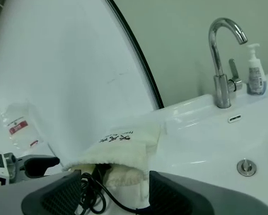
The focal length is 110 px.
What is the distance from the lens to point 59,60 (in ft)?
1.620

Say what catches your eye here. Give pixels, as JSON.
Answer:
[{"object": "soap bottle", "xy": [255, 71]}, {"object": "cord", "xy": [89, 196]}]

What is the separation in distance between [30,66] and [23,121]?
1.741ft

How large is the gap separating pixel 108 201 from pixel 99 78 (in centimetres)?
46.2

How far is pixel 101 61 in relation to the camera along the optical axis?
17.54 inches

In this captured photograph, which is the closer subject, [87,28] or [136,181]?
[136,181]

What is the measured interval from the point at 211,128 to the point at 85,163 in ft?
1.232

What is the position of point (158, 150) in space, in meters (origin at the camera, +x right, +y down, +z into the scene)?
(0.077, 0.125, 0.309)

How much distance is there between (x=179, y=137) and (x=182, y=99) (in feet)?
0.908

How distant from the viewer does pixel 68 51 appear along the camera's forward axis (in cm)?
46.4

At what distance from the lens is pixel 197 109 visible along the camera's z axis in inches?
15.24

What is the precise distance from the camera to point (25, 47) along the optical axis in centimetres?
52.7

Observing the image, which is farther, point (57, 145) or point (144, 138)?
point (57, 145)

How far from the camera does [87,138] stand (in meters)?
0.611

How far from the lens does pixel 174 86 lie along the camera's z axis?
548 mm

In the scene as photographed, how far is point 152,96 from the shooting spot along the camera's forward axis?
50.4 centimetres

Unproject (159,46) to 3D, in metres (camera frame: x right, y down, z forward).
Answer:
(0.134, -0.303, 0.513)

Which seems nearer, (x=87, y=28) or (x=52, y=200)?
(x=52, y=200)
